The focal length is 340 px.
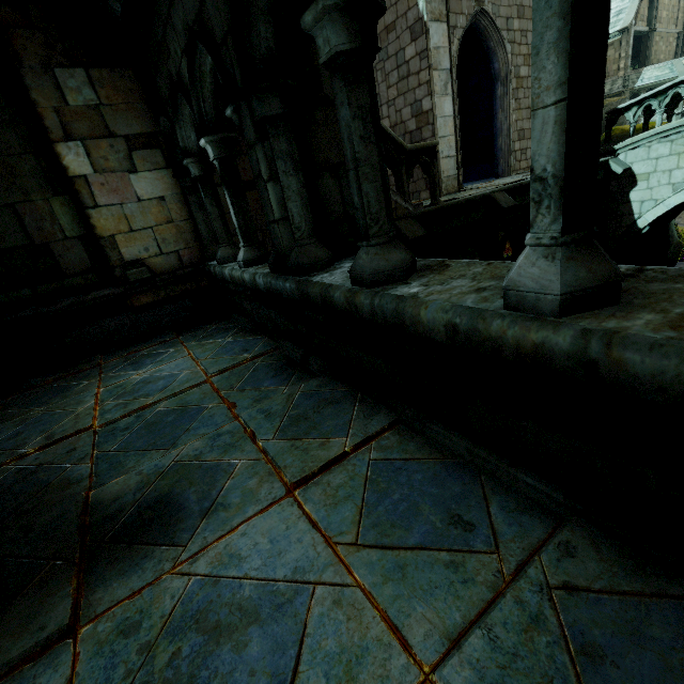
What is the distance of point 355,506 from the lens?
64.8 inches

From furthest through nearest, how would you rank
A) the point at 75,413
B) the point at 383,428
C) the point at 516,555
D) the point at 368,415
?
the point at 75,413 > the point at 368,415 > the point at 383,428 > the point at 516,555

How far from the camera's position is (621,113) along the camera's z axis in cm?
1141

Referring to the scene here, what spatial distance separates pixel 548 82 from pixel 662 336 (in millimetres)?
750

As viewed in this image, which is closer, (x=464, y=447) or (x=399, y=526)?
(x=399, y=526)

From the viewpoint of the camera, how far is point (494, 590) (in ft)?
3.94

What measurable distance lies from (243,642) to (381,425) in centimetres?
120

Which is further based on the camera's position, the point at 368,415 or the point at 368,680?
the point at 368,415

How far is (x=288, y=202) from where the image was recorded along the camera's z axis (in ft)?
8.21

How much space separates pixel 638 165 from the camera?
37.3ft

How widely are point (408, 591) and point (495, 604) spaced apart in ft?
0.96

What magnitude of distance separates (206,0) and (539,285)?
9.39 ft

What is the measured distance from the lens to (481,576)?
125 cm

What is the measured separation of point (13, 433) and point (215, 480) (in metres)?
2.45

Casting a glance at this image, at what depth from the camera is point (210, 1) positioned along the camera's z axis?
2260mm

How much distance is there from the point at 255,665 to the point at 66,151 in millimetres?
5564

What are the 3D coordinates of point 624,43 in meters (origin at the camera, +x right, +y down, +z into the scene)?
(29.08, -30.73, 35.19)

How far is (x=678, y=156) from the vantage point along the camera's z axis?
10555 mm

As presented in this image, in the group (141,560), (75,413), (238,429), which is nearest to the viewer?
(141,560)

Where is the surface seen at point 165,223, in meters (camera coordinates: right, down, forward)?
(-2.57, -1.71, 4.96)

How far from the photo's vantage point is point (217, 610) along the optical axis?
133 cm

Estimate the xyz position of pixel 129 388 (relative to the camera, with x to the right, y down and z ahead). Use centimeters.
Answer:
(-221, 48, 356)

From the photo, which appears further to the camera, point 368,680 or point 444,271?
point 444,271
